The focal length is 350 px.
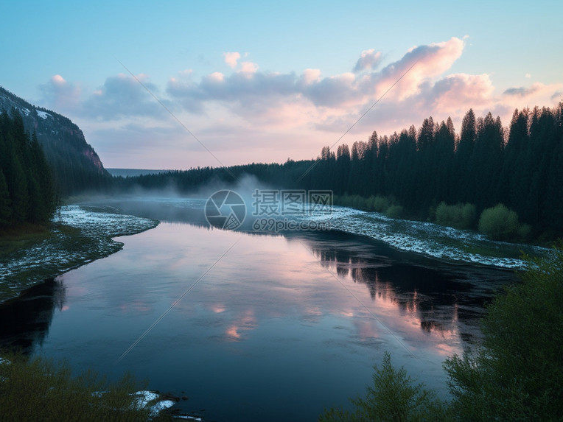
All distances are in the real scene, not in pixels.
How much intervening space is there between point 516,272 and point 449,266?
5.53 meters

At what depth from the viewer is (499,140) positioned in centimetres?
7302

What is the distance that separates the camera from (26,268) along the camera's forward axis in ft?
95.8

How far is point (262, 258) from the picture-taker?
39.4 meters

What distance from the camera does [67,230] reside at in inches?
1997

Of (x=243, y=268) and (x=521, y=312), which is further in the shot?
(x=243, y=268)

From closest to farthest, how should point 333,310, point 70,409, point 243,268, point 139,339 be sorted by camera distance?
point 70,409, point 139,339, point 333,310, point 243,268

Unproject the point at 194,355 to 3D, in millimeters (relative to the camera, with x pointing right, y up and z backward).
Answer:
(-4175, -6884, -16298)

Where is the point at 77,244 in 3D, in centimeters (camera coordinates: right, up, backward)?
(-2447, -408, -4050)

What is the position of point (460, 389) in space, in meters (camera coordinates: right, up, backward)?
(6.88, -6.92, -13.62)

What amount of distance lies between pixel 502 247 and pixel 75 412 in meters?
47.7

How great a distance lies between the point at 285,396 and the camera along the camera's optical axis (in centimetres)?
1333

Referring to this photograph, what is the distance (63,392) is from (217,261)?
90.1ft

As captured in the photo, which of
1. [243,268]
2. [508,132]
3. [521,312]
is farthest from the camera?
[508,132]

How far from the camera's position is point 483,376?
11340 mm

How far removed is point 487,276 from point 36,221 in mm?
57878

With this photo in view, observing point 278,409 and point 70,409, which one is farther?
point 278,409

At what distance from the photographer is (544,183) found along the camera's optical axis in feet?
171

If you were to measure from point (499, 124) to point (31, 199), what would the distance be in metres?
91.5

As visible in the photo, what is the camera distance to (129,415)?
9493 millimetres

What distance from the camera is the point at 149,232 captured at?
58370 mm

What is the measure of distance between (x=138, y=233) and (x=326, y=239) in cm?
3078

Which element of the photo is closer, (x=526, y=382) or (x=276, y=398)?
(x=526, y=382)
